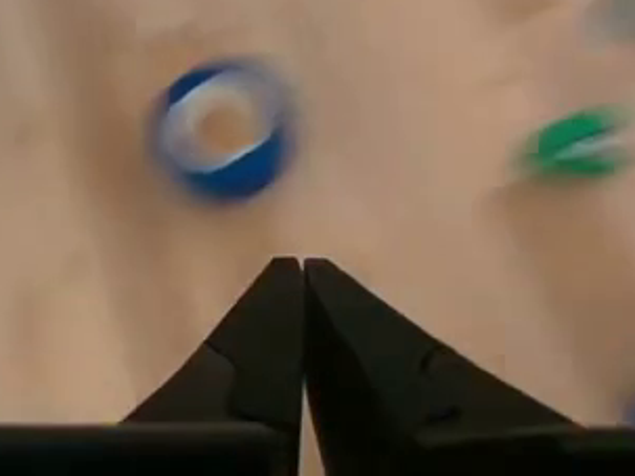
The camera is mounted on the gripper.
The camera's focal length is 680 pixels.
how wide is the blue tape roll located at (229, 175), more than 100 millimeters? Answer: No.
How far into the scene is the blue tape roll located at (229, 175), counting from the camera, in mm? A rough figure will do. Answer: It's about 297 millimeters away.
